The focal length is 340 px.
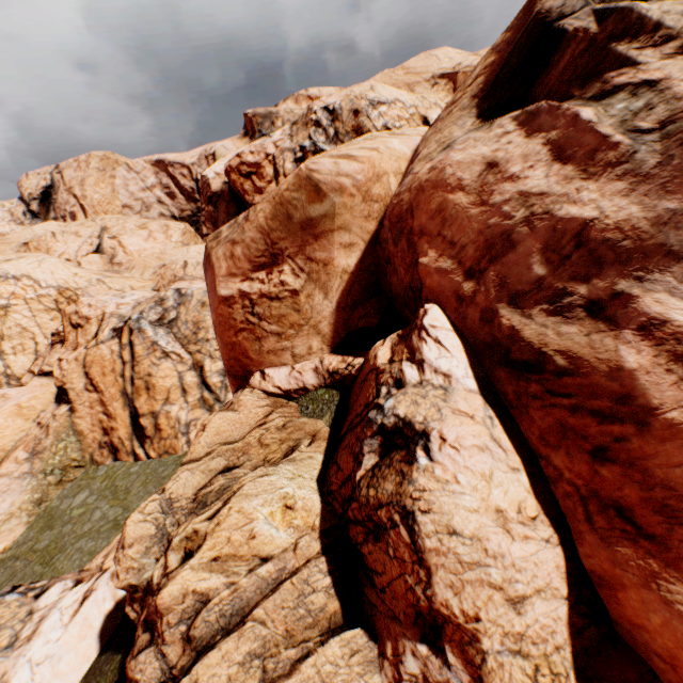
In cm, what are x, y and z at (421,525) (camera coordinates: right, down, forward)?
(57, 131, 244)

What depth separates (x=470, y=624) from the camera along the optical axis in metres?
2.33

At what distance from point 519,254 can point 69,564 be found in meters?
19.0

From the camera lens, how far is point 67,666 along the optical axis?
223 inches

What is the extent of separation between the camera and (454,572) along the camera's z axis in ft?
7.72

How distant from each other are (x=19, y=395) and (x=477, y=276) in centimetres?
2923

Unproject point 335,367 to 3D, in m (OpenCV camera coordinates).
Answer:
(-0.08, 0.34, 4.42)

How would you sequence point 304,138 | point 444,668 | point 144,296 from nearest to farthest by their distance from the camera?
1. point 444,668
2. point 144,296
3. point 304,138

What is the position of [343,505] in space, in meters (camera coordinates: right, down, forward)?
(0.02, 1.63, 3.39)

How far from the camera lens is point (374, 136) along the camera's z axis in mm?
5316

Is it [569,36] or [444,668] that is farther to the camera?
[569,36]

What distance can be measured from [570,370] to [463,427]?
85 cm

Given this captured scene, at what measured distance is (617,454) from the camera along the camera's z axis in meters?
2.23

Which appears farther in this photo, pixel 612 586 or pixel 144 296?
pixel 144 296

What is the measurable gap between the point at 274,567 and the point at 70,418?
2235 cm

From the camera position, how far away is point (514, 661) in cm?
230

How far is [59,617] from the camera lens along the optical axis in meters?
6.05

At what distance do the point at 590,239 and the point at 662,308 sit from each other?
2.30ft

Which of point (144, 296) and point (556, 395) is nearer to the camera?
point (556, 395)

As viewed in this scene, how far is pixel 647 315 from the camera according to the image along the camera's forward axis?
7.18 feet

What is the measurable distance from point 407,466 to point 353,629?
164cm

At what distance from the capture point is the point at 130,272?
43188 mm

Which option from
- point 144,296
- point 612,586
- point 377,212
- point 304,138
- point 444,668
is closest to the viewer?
point 612,586
